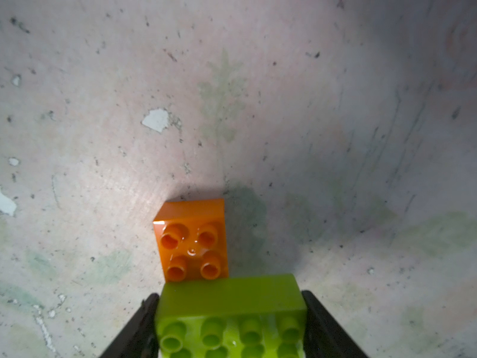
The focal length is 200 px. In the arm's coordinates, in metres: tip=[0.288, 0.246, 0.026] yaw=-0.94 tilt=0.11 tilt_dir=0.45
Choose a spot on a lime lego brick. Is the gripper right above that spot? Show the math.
Lime lego brick: at (231, 310)
Spot straight below the gripper: (226, 299)
Error right in the picture ~ 0.001 m
Error up in the picture ~ 0.015 m (measured in the arm's xy plane; from this camera angle, the point appears below the landing spot)
Picture right, in the arm's axes = (cos(yaw), sin(yaw)) = (cos(-0.94), sin(-0.94)) = (0.590, -0.808)
Picture up, in the arm's axes = (-sin(yaw), cos(yaw)) = (0.808, 0.590)
Move = error right * picture right + error up * picture up = 0.001 * (0.590, -0.808) + 0.015 * (0.808, 0.590) = (0.013, 0.008) m
Goal = tip + move = (0.288, 0.246) + (0.013, 0.008) = (0.301, 0.254) m
Distance to move = sqrt(0.013**2 + 0.008**2) = 0.015 m
Lined up (within 0.02 m)? 0.015 < 0.02, so yes
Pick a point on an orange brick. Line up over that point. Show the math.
Orange brick: at (192, 245)
Spot straight below the gripper: (226, 299)
Error right in the picture ~ -0.014 m
Error up in the picture ~ 0.031 m
Picture right, in the arm's axes = (cos(yaw), sin(yaw)) = (cos(-0.94), sin(-0.94)) = (0.590, -0.808)
Picture up, in the arm's axes = (-sin(yaw), cos(yaw)) = (0.808, 0.590)
Move = error right * picture right + error up * picture up = -0.014 * (0.590, -0.808) + 0.031 * (0.808, 0.590) = (0.017, 0.030) m
Goal = tip + move = (0.288, 0.246) + (0.017, 0.030) = (0.305, 0.276) m
Distance to move = sqrt(0.017**2 + 0.030**2) = 0.034 m
Lined up before the move (within 0.02 m)? 0.034 >= 0.02, so no
